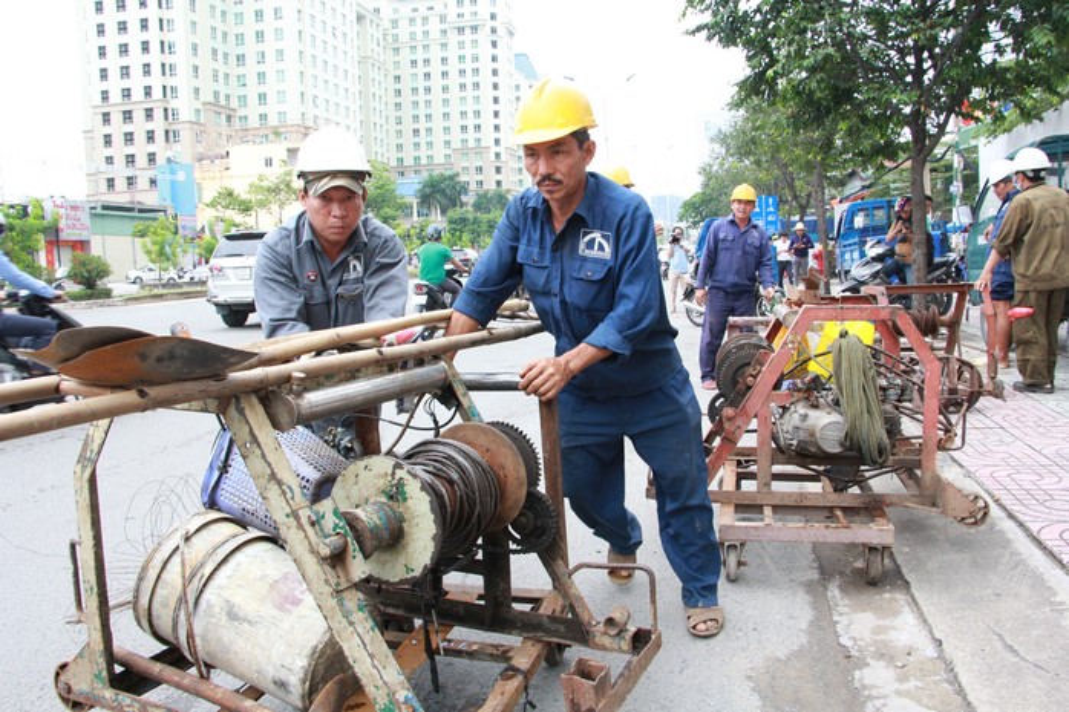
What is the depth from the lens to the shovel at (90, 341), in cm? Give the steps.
Edges: (17, 353), (151, 335)
Physical span across the line of sight ≈ 26.4 cm
Span in pixels = √((151 − 17)² + (353 − 335)²) = 135 px
Focal length ≈ 870 px
Distance = focal length × physical span ÷ span in pixels = 870 × 26.4 ÷ 135 = 170.1 cm
